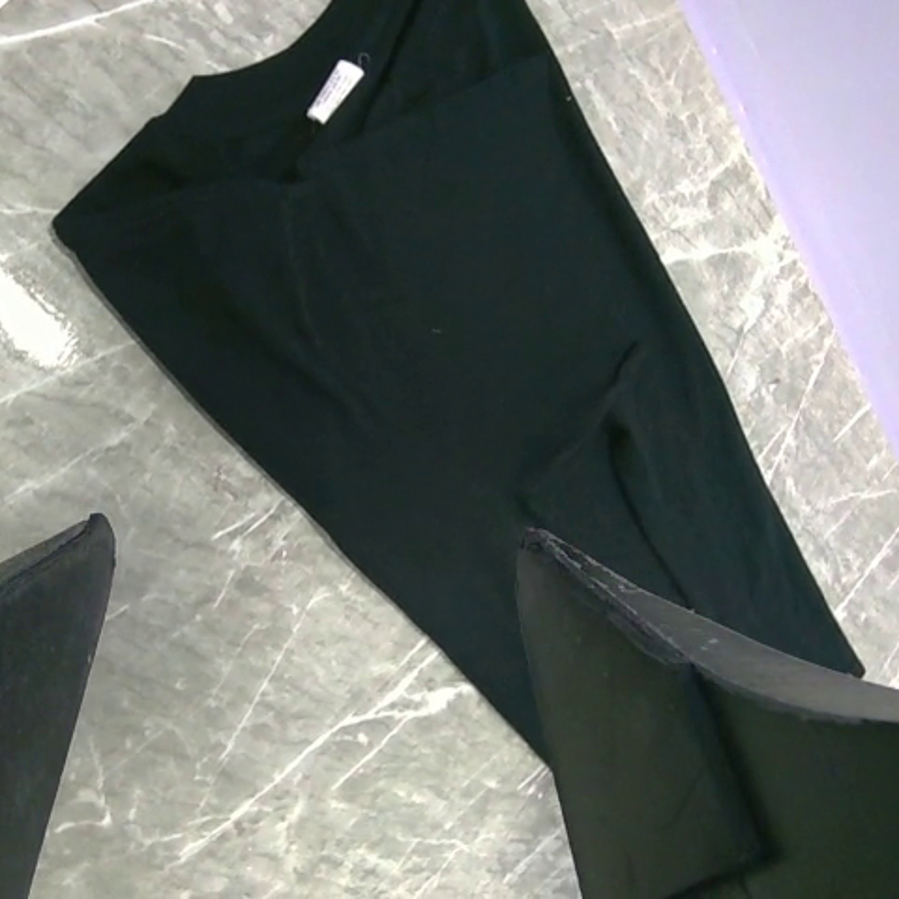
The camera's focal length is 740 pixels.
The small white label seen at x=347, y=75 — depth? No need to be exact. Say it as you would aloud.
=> thirty-six centimetres
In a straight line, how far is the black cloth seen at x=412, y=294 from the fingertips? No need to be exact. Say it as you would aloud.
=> twenty-six centimetres
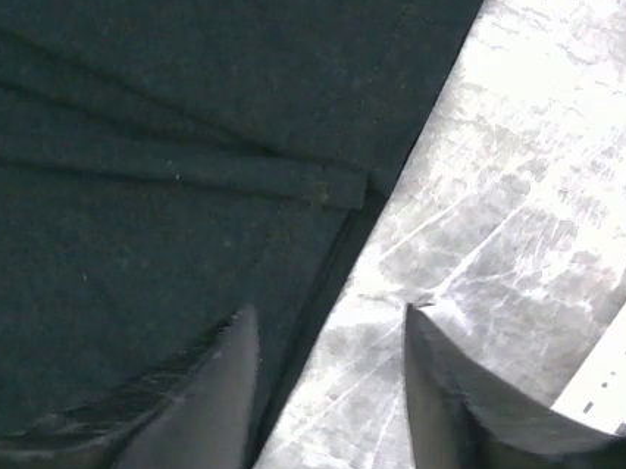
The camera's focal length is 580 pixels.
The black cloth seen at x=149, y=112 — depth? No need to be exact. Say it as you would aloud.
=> nineteen centimetres
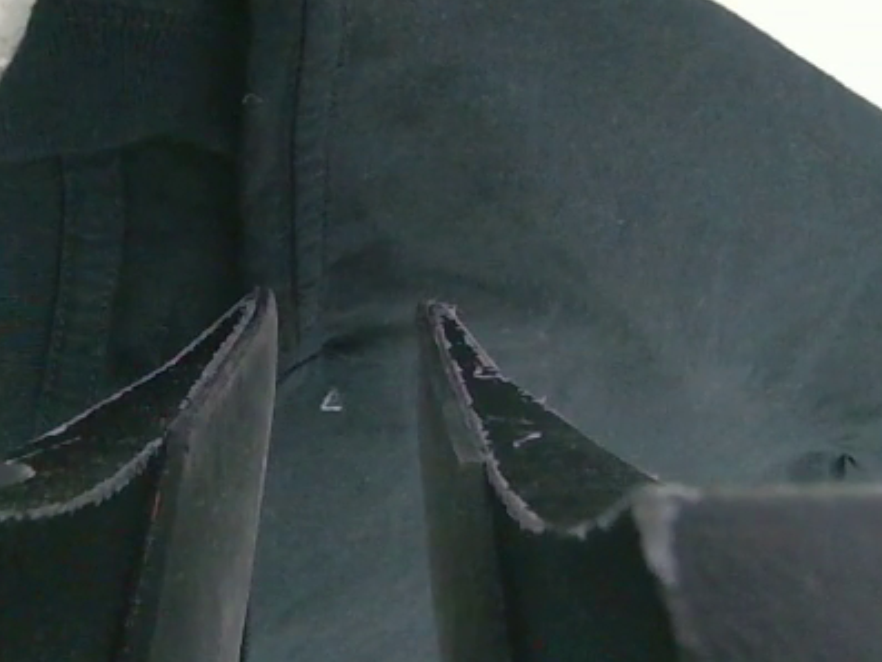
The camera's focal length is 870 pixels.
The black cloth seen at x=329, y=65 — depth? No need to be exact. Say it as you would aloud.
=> fourteen centimetres
